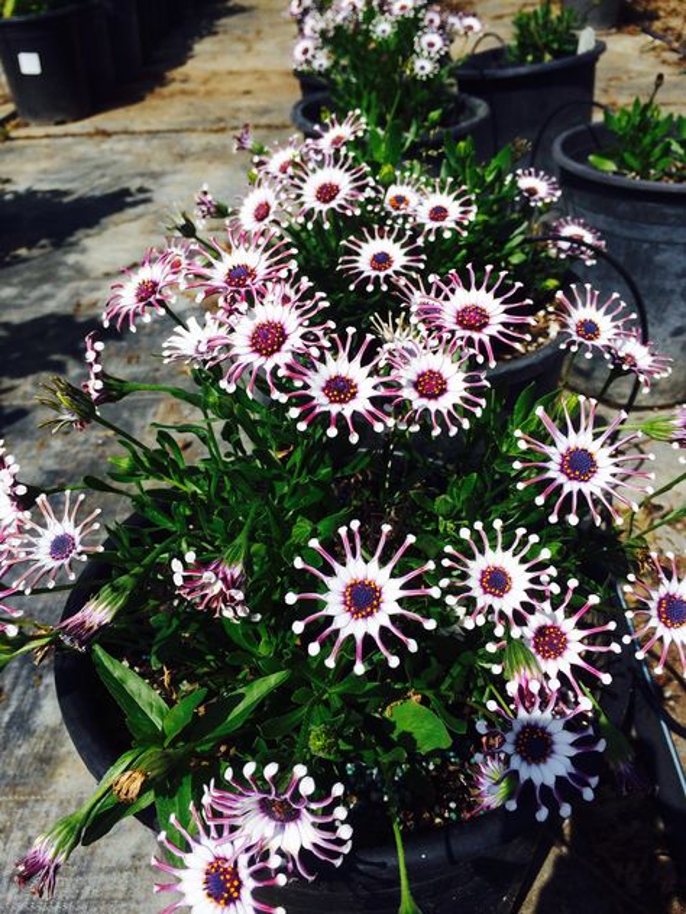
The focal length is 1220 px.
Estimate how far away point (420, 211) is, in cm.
115.8
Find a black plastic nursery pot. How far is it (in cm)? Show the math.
Location: (455, 130)
Edge pixels: (291, 113), (491, 130)
Apparent span = √((491 - 291)² + (130 - 113)²) = 201 px
Actual span ≈ 29.8 cm
Distance = focal length · actual span / apparent span = 1220 · 29.8 / 201 = 180.9 cm
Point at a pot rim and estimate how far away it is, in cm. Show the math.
Location: (527, 67)
Edge pixels: (456, 73), (604, 51)
Apparent span = √((604 - 456)² + (73 - 51)²) = 150 px
Actual span ≈ 23.5 cm
Distance = focal length · actual span / apparent span = 1220 · 23.5 / 150 = 191.1 cm
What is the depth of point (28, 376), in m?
1.65
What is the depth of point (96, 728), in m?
1.03
